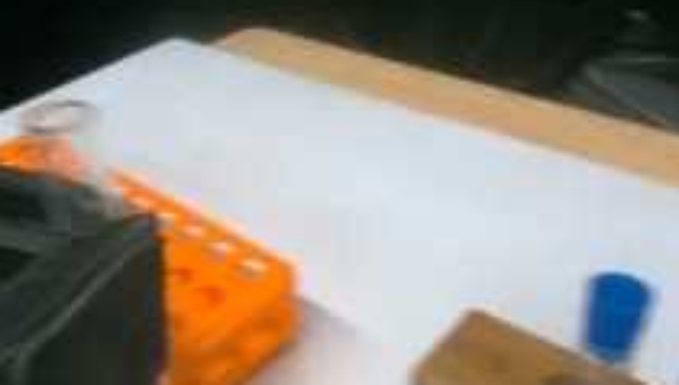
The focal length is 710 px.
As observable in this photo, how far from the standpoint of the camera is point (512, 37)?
1.661m

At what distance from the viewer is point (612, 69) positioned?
1964 mm

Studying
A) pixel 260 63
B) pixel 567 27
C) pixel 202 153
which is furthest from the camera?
pixel 567 27

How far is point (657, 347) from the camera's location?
31.1 centimetres

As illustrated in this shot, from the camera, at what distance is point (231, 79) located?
0.620 m

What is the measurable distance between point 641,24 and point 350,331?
2.132 meters

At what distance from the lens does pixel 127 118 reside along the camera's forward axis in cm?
57.7

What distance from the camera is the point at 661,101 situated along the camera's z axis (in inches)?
70.24

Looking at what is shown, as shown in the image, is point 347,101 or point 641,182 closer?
point 641,182

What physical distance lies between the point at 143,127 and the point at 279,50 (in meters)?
0.201

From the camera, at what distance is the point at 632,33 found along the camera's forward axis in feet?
6.986

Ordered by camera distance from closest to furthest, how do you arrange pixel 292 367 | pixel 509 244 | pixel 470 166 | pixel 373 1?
pixel 292 367 → pixel 509 244 → pixel 470 166 → pixel 373 1

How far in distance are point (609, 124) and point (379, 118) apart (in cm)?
17.5

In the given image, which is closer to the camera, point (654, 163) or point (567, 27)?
point (654, 163)

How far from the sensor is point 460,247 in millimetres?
390

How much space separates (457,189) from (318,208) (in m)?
0.088

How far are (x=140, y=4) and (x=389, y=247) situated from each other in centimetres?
117.4

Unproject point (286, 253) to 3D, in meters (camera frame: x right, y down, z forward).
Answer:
(-0.029, 0.035, 0.406)

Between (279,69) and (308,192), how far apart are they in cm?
24.9

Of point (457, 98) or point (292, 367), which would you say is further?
point (457, 98)

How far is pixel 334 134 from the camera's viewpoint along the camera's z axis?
0.516 meters

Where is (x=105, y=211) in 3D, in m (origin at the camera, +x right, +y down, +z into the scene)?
(-0.061, 0.005, 0.189)

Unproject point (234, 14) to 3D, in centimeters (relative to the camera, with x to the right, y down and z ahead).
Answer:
(-23.6, -40.8, 165.0)
